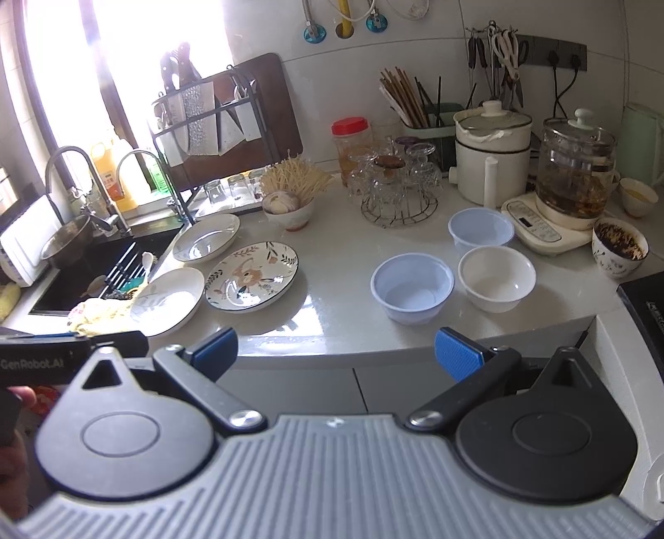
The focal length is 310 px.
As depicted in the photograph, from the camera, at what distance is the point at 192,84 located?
1.882ft

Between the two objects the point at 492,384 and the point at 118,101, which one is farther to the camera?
the point at 118,101

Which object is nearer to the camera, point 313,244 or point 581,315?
point 581,315

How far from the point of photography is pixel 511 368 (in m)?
0.07

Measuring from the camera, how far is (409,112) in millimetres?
661

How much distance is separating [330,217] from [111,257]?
0.92 meters

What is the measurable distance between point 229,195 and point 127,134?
1.884 ft

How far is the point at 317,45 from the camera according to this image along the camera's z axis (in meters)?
0.65

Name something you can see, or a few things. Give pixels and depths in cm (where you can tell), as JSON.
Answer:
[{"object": "flower-patterned plate", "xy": [252, 276], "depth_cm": 57.0}, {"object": "white plate", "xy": [206, 244]}, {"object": "filled patterned cup", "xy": [618, 253]}, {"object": "white bowl", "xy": [497, 279], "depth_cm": 43.4}]

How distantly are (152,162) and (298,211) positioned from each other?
0.67 meters

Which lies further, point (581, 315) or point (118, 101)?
point (118, 101)

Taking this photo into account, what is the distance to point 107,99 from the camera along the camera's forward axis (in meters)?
0.81

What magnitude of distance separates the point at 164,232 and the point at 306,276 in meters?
0.58

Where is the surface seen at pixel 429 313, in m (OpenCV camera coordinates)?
(0.122, 0.078, 0.385)

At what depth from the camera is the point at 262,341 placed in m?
0.45

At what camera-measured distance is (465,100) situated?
27.43 inches

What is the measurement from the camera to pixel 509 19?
1.757 ft

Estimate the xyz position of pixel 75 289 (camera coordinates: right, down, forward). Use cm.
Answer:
(-107.9, 15.0, 92.4)
